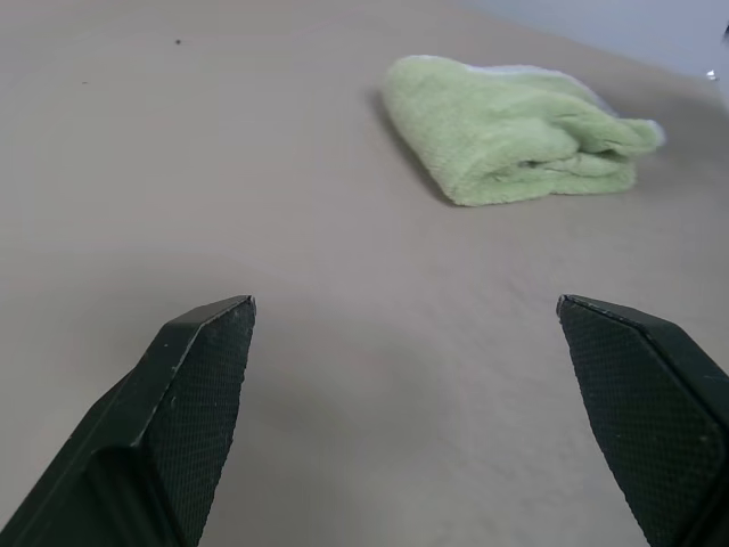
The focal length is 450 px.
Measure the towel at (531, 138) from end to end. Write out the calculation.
Actual size ≈ 16.5 cm
Edge pixels: (395, 125), (651, 151)
Size in the image = sqrt((651 - 395)^2 + (151 - 125)^2) = 257 px
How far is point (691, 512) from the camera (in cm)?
6.1
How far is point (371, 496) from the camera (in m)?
0.130
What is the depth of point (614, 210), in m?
0.295
